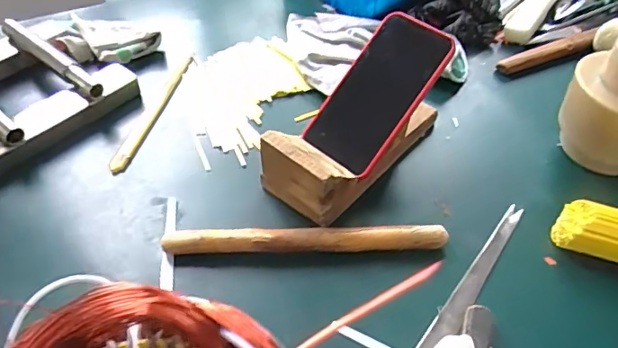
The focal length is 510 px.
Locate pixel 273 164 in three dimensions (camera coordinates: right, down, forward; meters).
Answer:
(-0.033, -0.009, 0.474)

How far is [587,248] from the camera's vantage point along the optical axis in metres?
0.45

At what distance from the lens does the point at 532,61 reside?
65.4cm

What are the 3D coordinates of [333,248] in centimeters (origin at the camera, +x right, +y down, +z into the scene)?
(2.1, 6.5, 44.7)

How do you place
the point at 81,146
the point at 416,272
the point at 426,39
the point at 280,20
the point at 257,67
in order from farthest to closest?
the point at 280,20 > the point at 257,67 > the point at 81,146 > the point at 426,39 > the point at 416,272

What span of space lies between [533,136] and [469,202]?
5.72 inches

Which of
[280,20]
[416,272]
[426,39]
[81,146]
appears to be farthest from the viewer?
[280,20]

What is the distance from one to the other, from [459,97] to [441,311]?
11.65 inches

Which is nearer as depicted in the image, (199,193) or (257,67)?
(199,193)

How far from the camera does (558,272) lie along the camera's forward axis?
45.4cm

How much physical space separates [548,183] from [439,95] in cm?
16.4

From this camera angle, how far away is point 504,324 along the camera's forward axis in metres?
0.42

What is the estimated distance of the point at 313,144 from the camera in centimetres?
50.3

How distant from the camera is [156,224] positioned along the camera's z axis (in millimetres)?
475

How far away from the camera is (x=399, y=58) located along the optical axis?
0.50 metres

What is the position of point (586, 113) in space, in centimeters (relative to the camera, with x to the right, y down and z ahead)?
(27.6, -6.0, 50.6)

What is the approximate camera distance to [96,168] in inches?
20.25

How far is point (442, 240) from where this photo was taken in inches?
17.84

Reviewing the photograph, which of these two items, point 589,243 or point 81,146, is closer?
point 589,243

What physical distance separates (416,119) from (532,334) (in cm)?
24.1

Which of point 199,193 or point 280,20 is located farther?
point 280,20

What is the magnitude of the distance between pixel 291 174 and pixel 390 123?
0.356 ft

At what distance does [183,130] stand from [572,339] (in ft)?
1.36
